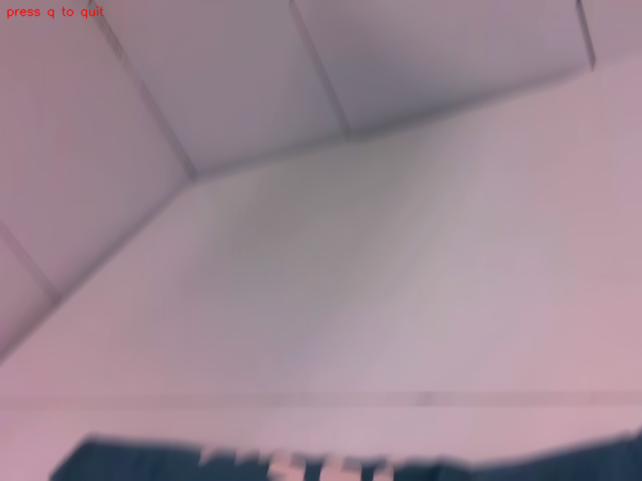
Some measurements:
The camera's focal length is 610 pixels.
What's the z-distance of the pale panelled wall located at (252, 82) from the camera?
105.2 centimeters
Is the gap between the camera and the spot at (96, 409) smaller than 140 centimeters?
yes
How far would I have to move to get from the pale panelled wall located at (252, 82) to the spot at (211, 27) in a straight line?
10.8 centimeters
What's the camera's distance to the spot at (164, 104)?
116.8 centimeters
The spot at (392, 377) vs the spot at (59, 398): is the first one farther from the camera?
no
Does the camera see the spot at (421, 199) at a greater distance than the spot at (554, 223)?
yes
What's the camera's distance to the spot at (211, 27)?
102.0 centimeters
